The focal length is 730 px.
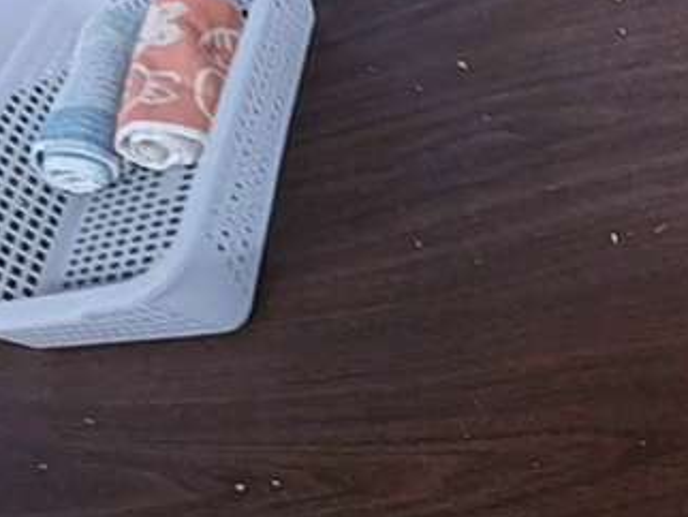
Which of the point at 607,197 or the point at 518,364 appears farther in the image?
the point at 607,197

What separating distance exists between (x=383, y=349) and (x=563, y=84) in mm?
189

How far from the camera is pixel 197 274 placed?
35.4cm

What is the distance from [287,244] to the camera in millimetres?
439

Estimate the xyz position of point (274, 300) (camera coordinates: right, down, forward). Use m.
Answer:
(-0.040, 0.024, 0.420)

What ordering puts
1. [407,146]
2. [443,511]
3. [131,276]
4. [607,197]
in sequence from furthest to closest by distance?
[131,276] → [407,146] → [607,197] → [443,511]

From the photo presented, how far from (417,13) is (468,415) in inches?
12.01

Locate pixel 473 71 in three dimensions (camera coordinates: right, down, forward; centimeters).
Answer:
(8.2, -11.9, 44.7)

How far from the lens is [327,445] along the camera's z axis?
0.356 metres

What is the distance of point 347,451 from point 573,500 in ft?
0.372

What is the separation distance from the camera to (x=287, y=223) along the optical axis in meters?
0.448

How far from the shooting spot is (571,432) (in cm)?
30.3

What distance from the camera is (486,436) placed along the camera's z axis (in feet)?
1.052

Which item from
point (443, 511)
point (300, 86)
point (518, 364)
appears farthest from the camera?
point (300, 86)

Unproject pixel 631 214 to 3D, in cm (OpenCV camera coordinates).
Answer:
(14.4, -2.1, 34.3)

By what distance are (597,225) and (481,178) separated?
0.249ft

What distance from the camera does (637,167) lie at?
35.6 centimetres

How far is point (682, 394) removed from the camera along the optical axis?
28.7cm

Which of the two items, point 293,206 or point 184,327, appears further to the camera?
point 293,206

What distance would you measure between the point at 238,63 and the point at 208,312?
13.4cm

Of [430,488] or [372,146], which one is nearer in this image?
[430,488]

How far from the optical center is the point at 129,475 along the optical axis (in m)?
0.402

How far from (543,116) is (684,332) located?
0.524 feet
